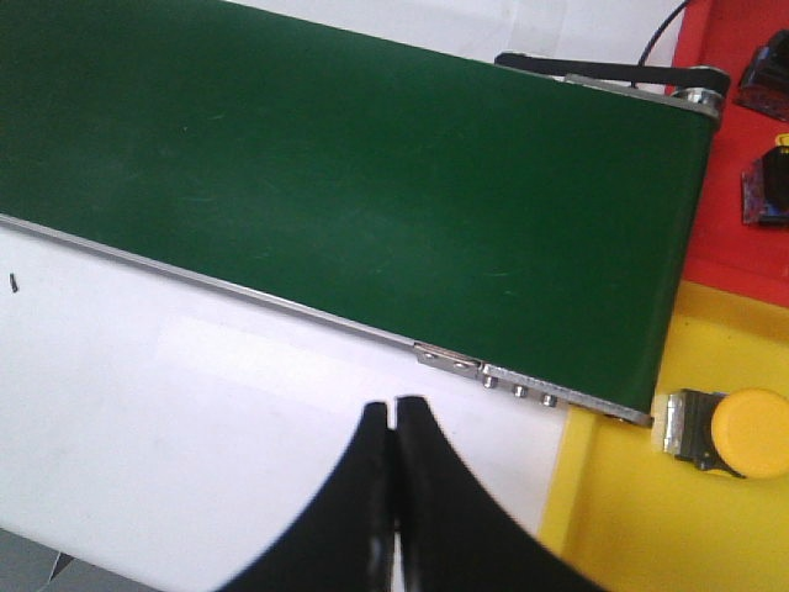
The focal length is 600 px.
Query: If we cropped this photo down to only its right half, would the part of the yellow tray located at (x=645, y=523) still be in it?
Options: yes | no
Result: yes
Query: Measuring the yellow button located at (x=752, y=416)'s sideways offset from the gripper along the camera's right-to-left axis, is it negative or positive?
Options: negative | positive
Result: negative
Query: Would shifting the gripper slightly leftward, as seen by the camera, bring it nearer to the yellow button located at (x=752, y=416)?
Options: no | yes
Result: no
